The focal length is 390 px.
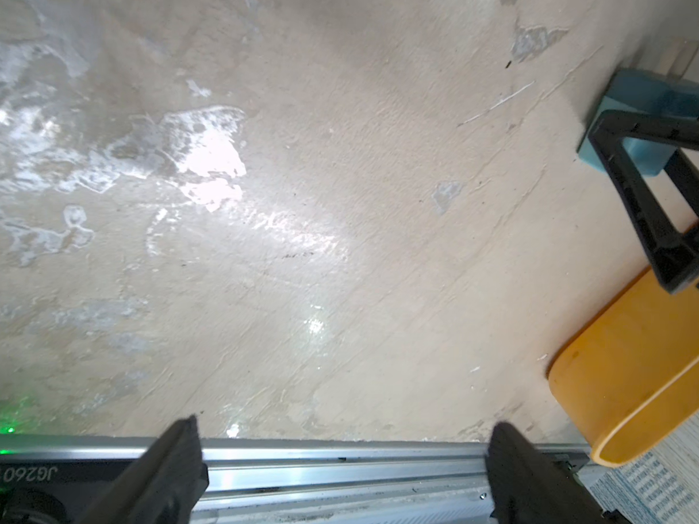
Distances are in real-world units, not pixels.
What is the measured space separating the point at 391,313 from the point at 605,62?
0.155 m

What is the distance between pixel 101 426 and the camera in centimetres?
18.6

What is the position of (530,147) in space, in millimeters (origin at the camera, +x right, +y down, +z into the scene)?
(88, -52, 183)

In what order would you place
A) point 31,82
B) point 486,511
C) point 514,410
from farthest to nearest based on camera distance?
point 486,511 → point 514,410 → point 31,82

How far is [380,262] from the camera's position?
190 millimetres

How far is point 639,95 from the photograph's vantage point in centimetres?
17.5

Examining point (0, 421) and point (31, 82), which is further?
point (0, 421)

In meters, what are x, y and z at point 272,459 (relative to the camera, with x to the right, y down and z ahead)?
(-0.049, 0.117, 0.259)

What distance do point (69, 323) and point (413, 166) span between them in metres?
0.148

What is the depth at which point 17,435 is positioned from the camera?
0.561 feet

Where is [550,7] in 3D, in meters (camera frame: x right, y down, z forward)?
(0.079, -0.094, 0.143)

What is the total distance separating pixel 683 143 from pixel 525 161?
0.210ft

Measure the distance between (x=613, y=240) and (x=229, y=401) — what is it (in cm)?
26.7

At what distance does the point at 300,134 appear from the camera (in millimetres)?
139

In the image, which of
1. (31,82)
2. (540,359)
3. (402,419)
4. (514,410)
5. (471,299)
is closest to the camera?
(31,82)

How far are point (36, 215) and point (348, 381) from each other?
0.173 m

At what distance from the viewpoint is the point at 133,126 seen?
118 millimetres

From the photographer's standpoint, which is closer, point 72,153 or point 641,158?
point 72,153

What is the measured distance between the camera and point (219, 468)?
24.3 centimetres

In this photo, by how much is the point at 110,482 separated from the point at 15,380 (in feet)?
0.248

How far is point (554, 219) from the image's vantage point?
22.3 centimetres

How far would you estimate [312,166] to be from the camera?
5.83 inches

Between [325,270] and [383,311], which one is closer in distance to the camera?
[325,270]
